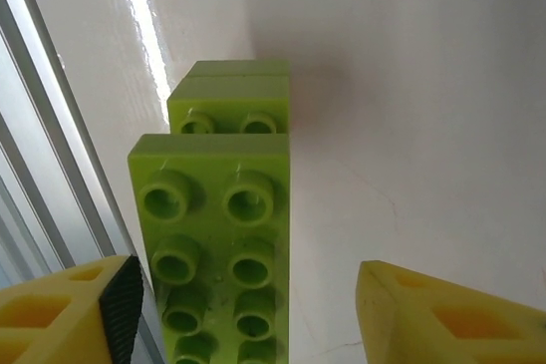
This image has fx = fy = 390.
If the long green brick near column 272, row 66 were put where the small green brick near column 212, row 192 is and the small green brick near column 212, row 192 where the long green brick near column 272, row 66 is, would the small green brick near column 212, row 192 be moving toward the camera? no
Which side of the photo, bottom or top, should a crop start from so that the long green brick near column 272, row 66 disappears before the small green brick near column 212, row 192? top
To focus on the small green brick near column 212, row 192 instead of the long green brick near column 272, row 66, should a photographer set the lens nearer or farther? nearer
